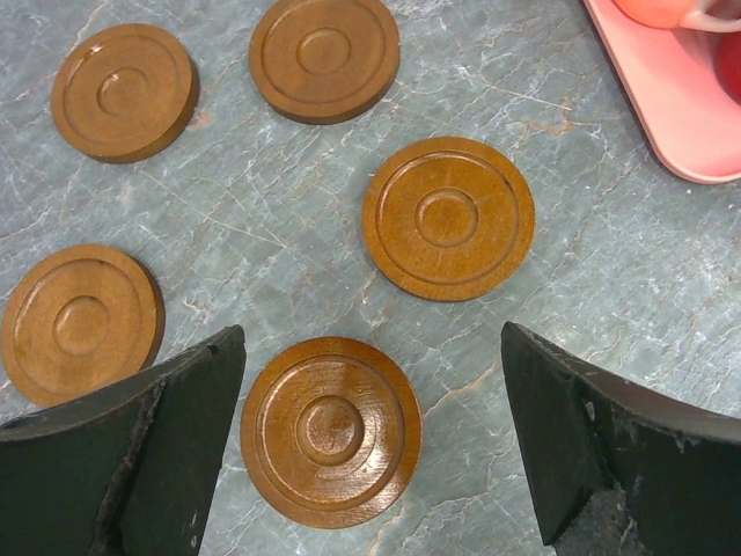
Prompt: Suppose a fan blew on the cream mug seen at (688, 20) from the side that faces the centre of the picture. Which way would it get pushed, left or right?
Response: right

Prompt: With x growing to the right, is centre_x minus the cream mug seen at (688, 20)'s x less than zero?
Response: yes

